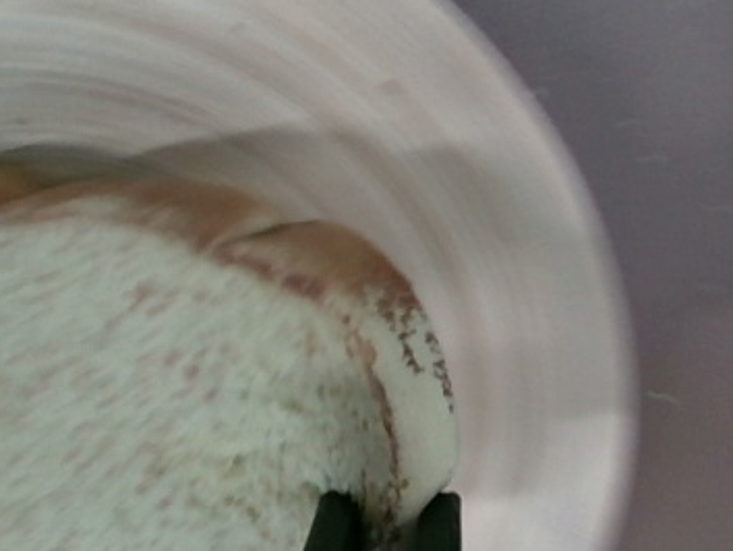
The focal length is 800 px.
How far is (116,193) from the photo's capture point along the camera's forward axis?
0.17m

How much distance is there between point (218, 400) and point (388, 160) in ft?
0.22

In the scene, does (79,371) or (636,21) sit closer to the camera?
(79,371)

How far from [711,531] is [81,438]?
21.1 cm

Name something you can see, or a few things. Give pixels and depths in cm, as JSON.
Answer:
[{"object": "bread", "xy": [150, 388], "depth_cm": 17.3}, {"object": "plate", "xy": [541, 243], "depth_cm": 18.8}]

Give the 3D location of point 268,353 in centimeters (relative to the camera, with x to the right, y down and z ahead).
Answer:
(-1.8, 1.5, 15.6)

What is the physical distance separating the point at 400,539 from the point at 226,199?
0.07m

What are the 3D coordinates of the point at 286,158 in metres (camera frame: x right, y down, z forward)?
(-0.019, -0.028, 0.194)

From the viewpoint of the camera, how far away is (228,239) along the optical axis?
0.15m

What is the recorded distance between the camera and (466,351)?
8.18 inches

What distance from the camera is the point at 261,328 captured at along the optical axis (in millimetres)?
155

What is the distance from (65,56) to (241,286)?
0.238ft

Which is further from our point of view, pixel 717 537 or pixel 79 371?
pixel 717 537

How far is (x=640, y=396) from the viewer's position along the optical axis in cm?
25.2

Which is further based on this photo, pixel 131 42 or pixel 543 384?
pixel 543 384

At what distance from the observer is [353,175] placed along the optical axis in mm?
193

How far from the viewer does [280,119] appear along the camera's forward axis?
0.19 m

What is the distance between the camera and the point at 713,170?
0.733 ft
